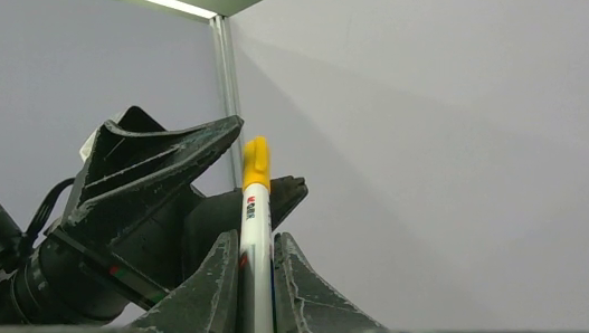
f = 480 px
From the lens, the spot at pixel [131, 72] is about 0.937 m away.
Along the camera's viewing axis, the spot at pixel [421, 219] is 0.811 m out.
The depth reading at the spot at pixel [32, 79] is 0.788 m.
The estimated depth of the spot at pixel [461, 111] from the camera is 0.778 m.
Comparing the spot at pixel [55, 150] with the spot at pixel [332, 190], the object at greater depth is the spot at pixel [332, 190].
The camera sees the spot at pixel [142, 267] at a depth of 0.225 m.
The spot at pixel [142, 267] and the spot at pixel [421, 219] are 0.652 m apart.
